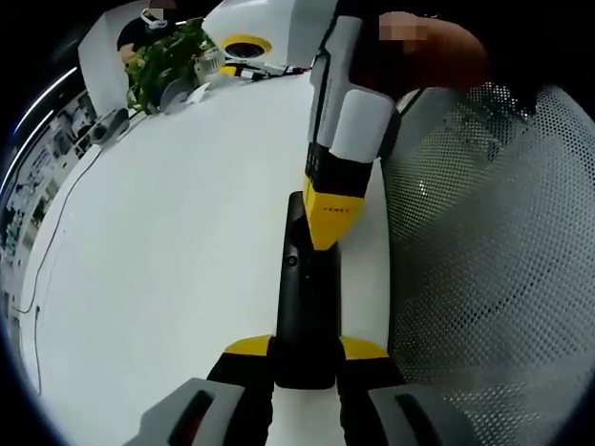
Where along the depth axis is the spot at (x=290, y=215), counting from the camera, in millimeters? I'd say 158 mm.
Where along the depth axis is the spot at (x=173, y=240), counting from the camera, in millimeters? I'd say 167 mm.
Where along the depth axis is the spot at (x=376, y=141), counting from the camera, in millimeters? I'd say 71 mm.
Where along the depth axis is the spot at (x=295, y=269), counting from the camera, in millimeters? I'd say 135 mm.
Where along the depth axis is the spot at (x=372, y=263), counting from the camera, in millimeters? I'd say 144 mm.
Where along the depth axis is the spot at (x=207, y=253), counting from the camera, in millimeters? I'd say 157 mm.
